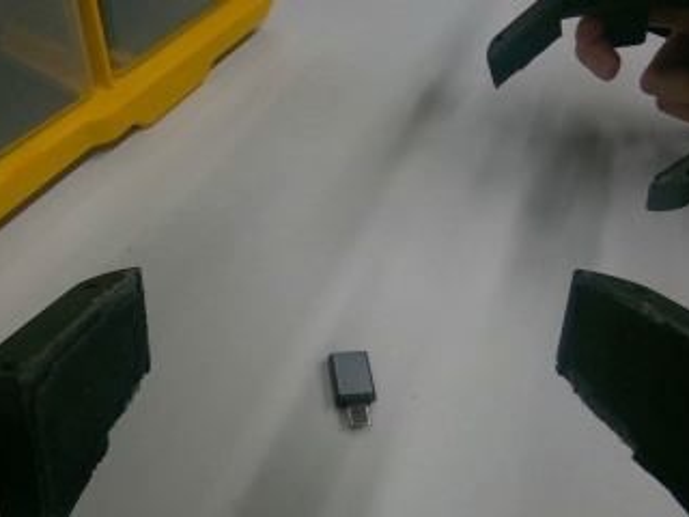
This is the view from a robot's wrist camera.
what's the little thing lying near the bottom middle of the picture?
it's a small grey usb adapter with a metal connector sticking out of one end.

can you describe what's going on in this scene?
a pair of dark gripper jaws reaches in over a plain white surface with a small grey adapter on it. there's a yellow-framed object with see-through panels at the top left, and someone's fingers holding a dark object at the top right.

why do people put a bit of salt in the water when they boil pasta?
it seasons the pasta as it cooks, so it tastes less bland.

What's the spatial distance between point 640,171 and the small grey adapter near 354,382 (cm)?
approx 23.4 cm

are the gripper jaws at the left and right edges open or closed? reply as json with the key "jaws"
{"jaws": "open"}

